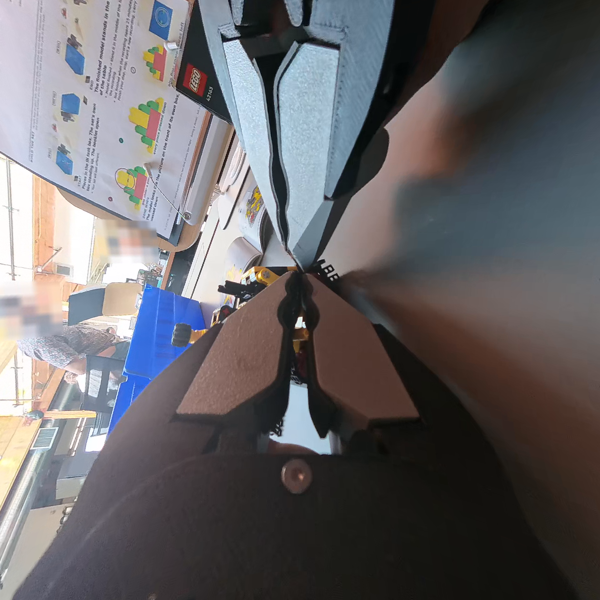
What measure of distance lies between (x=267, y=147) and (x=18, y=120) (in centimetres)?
51.8

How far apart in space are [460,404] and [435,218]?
0.270 ft

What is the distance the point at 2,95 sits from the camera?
367 mm

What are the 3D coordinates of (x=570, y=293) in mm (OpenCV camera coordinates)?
(78, -2, 73)

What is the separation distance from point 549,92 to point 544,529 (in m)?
0.14

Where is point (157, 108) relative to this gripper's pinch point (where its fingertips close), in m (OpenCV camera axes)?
(-0.194, -0.246, 0.190)

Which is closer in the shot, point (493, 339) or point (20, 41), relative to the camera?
point (493, 339)

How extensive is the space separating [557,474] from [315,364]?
2.77 inches

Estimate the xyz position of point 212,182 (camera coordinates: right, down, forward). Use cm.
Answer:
(-12.9, -17.3, 36.9)

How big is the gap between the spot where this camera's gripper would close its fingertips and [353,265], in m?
0.03

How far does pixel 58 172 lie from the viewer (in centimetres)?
38.3

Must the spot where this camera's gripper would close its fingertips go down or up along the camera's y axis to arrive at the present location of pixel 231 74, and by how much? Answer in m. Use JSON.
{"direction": "up", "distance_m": 0.075}

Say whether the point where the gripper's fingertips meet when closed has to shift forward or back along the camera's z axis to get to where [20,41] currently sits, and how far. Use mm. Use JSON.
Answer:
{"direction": "forward", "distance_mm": 184}

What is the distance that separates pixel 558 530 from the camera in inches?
2.57

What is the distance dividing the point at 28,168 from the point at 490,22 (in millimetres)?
580

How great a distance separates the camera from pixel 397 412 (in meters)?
0.07

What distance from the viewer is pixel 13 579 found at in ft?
13.15

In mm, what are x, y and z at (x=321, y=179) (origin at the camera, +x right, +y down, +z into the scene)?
(8, -44, 92)

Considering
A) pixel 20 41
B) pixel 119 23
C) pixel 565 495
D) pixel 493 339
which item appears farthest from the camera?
pixel 20 41

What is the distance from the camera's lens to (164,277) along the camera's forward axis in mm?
1860

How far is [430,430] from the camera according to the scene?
0.06m

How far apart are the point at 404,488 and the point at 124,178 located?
0.49 metres

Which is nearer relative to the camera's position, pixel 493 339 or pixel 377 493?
pixel 377 493

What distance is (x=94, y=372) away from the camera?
4.590ft

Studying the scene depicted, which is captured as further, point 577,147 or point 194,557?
point 577,147

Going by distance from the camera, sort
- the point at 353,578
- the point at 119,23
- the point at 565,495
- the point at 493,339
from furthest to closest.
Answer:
the point at 119,23 > the point at 493,339 > the point at 565,495 > the point at 353,578

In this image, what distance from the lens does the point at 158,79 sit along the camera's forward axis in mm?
330
